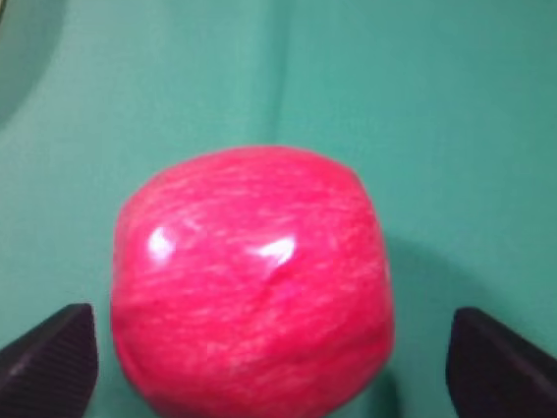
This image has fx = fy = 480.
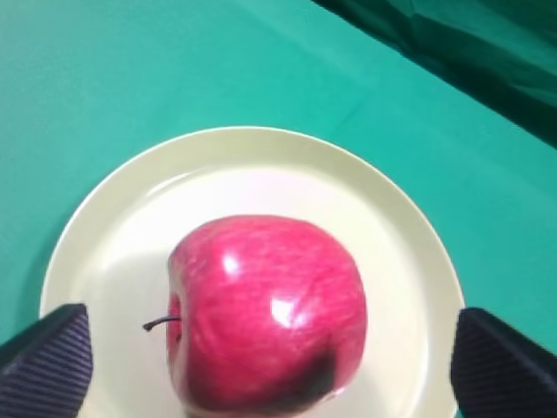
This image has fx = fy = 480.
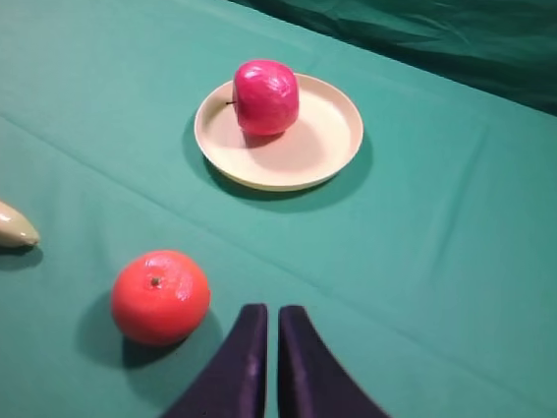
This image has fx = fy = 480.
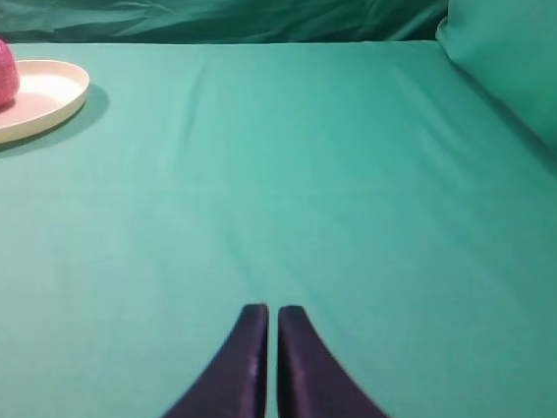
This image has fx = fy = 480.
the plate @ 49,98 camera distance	53.9 centimetres
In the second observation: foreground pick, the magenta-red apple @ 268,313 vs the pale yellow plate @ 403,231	the magenta-red apple
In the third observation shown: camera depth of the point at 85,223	47.0 centimetres
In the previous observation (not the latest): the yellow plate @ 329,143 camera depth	54.2 centimetres
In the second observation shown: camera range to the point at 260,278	13.8 centimetres
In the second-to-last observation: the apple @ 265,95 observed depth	48.2 centimetres
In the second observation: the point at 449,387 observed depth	21.0 centimetres
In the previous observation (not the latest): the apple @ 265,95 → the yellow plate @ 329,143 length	10.0 centimetres
